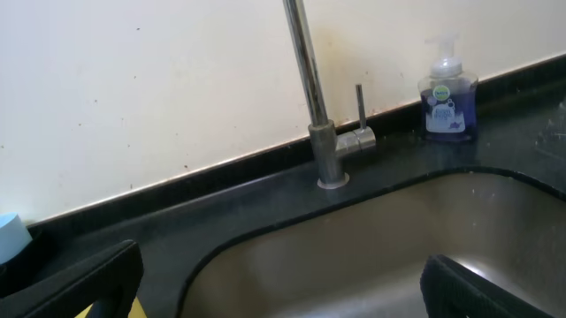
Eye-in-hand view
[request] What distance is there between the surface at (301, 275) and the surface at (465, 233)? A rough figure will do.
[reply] Approx. 22 cm
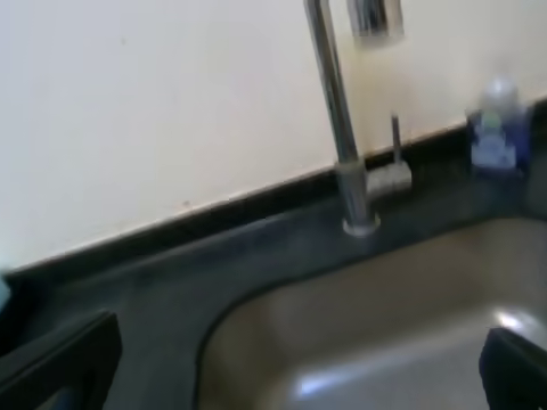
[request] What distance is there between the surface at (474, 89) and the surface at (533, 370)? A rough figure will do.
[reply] Approx. 51 cm
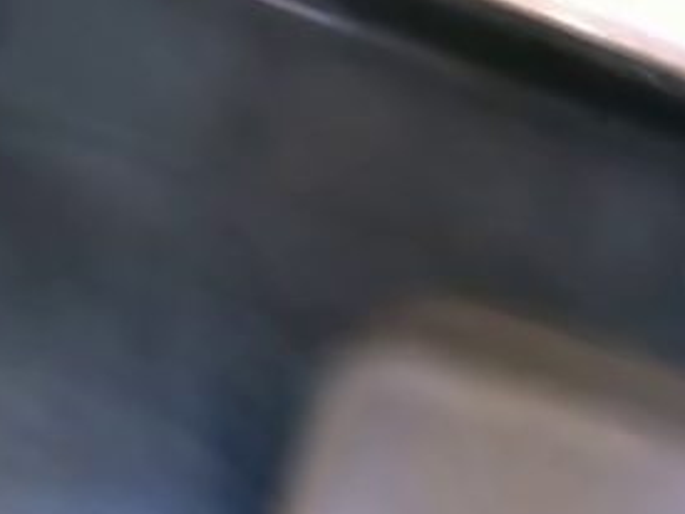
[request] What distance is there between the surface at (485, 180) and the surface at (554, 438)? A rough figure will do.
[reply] Approx. 15 cm
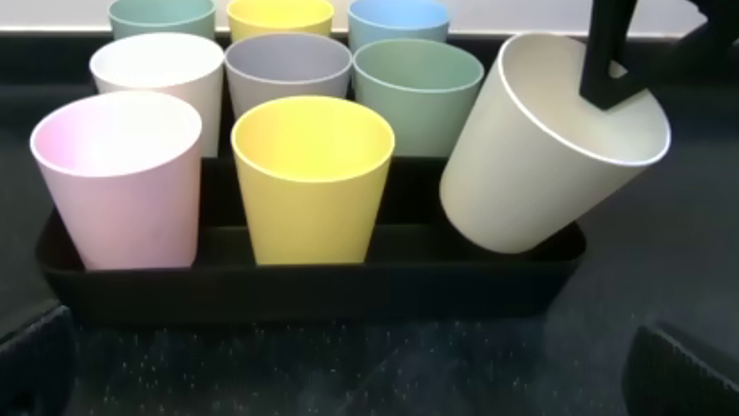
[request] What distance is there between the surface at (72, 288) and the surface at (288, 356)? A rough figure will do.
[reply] Approx. 11 cm
